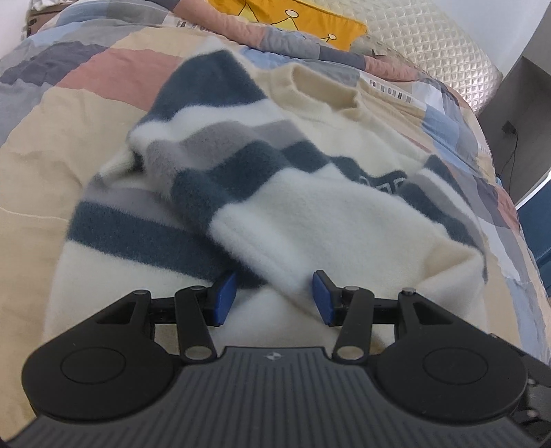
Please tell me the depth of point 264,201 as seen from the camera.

17.6cm

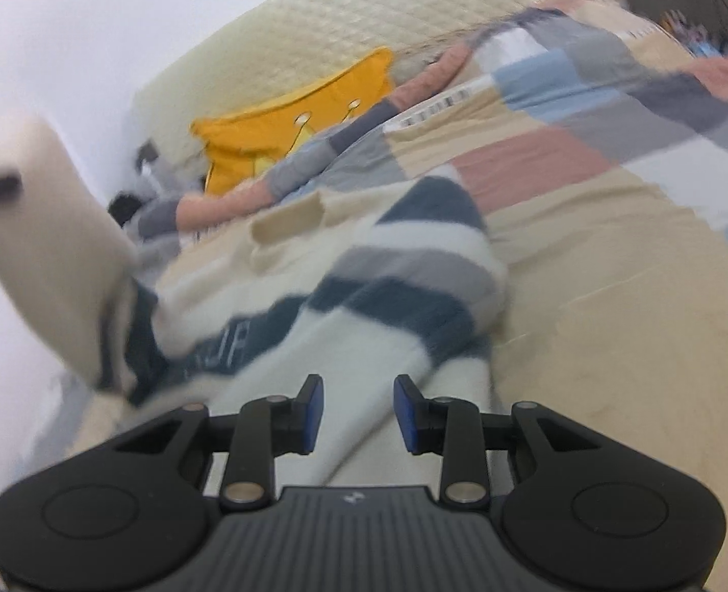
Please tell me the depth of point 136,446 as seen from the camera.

7.0cm

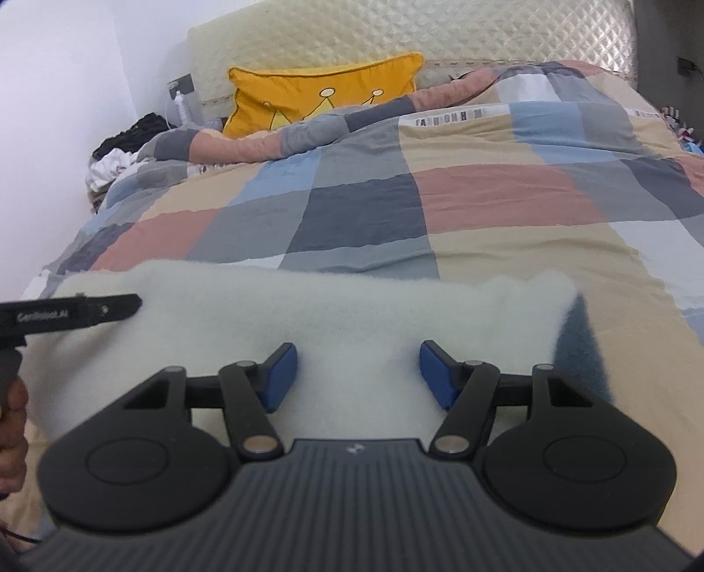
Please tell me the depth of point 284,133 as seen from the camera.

72.9cm

